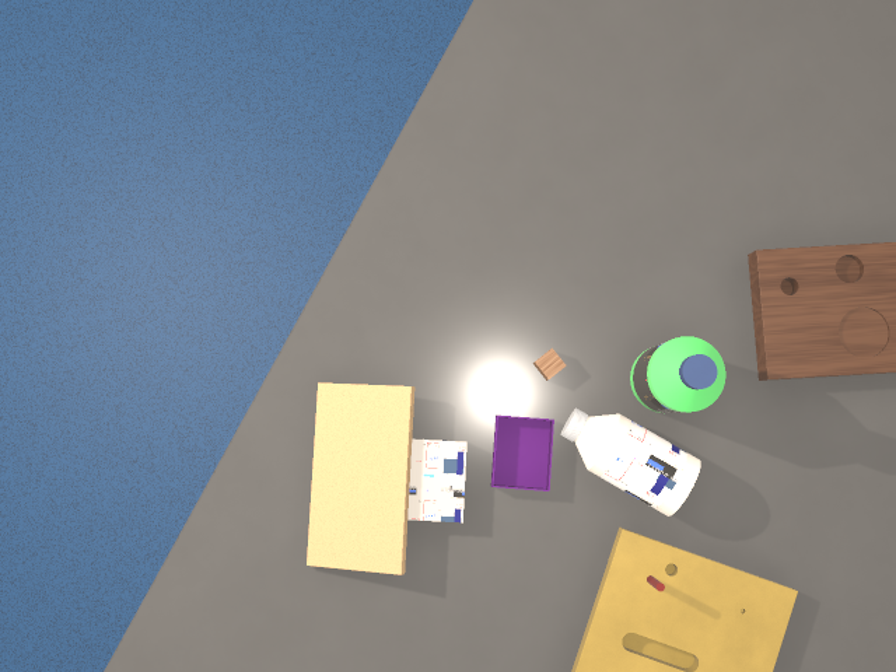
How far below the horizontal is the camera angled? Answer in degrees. Roughly 85 degrees
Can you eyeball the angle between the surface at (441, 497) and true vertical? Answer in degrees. Roughly 90 degrees
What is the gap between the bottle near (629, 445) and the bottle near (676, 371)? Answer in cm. Roughly 2cm
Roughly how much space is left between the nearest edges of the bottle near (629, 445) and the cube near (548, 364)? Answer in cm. Roughly 4cm
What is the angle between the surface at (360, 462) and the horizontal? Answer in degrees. Roughly 18 degrees
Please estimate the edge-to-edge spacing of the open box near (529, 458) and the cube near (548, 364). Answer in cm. Roughly 4cm
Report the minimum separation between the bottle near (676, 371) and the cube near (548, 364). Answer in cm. Roughly 7cm
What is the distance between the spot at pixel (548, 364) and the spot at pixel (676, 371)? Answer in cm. Roughly 14cm
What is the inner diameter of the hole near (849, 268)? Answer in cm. Roughly 3cm
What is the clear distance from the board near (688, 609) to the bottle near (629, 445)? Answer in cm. Roughly 3cm
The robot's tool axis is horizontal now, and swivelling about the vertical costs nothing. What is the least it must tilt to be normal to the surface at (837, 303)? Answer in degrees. Roughly 90 degrees
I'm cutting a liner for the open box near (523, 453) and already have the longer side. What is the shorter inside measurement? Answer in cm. Roughly 5cm
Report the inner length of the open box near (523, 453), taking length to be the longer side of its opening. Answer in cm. Roughly 7cm
